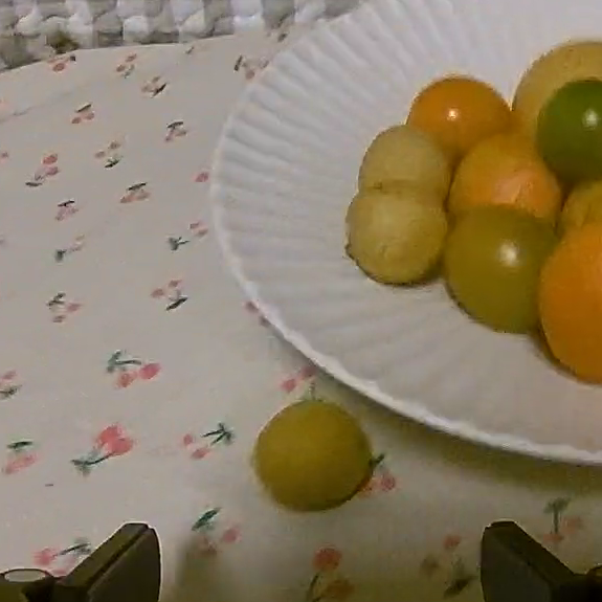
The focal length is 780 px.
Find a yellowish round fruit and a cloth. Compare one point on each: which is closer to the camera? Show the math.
Yellowish round fruit: at (311, 456), depth: about 18.3 cm
Cloth: at (2, 348), depth: about 25.0 cm
Depths: 18.3 < 25.0
Closer to the camera: yellowish round fruit
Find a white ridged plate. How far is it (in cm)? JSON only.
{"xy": [287, 158], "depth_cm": 22.7}
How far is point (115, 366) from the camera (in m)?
0.237
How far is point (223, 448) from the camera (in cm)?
21.1
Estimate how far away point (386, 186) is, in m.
0.197
